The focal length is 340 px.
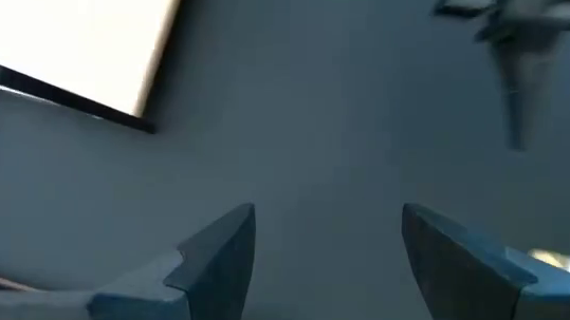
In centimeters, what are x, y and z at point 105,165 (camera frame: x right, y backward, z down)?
(-18.6, -36.2, 0.5)

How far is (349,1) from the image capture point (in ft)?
1.186

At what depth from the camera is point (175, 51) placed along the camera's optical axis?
0.370 meters

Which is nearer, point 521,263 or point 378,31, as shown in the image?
point 521,263

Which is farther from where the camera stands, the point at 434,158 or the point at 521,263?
the point at 434,158

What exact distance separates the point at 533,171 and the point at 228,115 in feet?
1.026

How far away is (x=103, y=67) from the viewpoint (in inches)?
12.75

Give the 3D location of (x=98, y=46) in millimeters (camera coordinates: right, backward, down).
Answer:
(-175, -327, -107)

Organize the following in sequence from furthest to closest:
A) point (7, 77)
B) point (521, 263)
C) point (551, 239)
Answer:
1. point (551, 239)
2. point (7, 77)
3. point (521, 263)

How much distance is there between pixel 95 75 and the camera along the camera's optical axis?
1.061 ft

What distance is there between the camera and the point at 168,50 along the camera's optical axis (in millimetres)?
371

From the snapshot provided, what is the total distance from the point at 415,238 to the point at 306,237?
0.252m

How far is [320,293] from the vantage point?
0.331 meters

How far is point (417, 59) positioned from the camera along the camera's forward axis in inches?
13.74

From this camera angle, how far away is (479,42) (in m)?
0.345

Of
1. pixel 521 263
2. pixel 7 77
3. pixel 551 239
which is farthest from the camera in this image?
pixel 551 239

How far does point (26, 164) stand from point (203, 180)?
18.9cm

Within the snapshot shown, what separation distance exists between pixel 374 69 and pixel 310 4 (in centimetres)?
9.9

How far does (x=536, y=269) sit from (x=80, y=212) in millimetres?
394

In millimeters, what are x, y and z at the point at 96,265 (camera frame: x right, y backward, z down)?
(-189, -352, 106)

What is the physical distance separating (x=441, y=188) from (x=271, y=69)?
212 mm

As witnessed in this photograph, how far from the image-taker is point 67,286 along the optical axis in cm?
35.2
